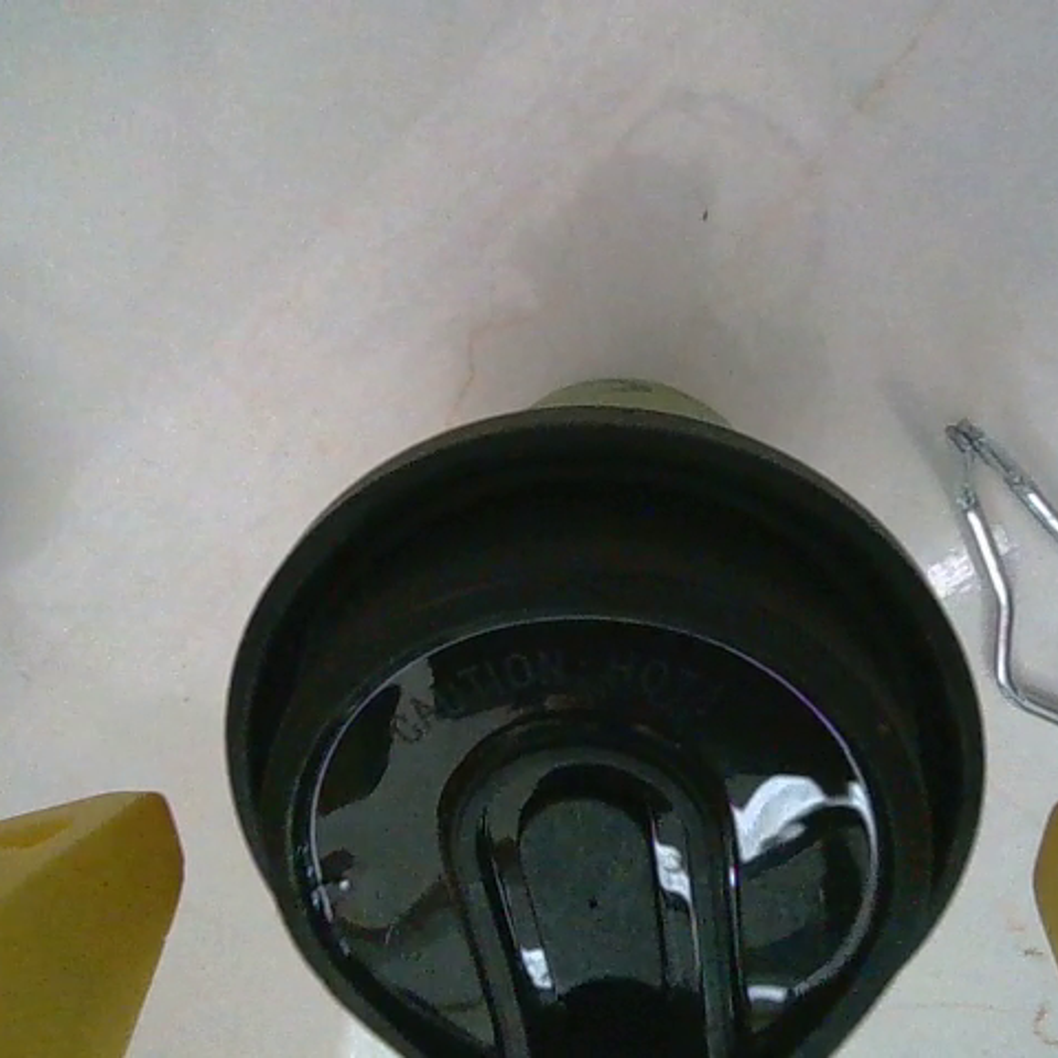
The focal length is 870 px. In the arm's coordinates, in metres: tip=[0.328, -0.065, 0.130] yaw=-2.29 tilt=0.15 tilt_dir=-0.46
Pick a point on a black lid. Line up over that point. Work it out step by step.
Black lid: at (609, 750)
Going straight down, the gripper lands at: (609, 838)
Gap right in the picture: about 0.000 m
Gap up in the picture: about 0.018 m
Picture right, in the arm's axes = (cos(yaw), sin(yaw)) = (cos(-2.29), sin(-2.29)) = (-0.659, -0.752)
Picture up, in the arm's axes = (-sin(yaw), cos(yaw)) = (0.752, -0.659)
Move = gap right * picture right + gap up * picture up = 0.000 * (-0.659, -0.752) + 0.018 * (0.752, -0.659) = (0.014, -0.012) m
New position = tip + move = (0.328, -0.065) + (0.014, -0.012) = (0.342, -0.077) m
Length of the move = sqrt(0.014^2 + (-0.012)^2) = 0.018 m
Lined up before moving (within 0.02 m)? 0.018 < 0.02, so yes
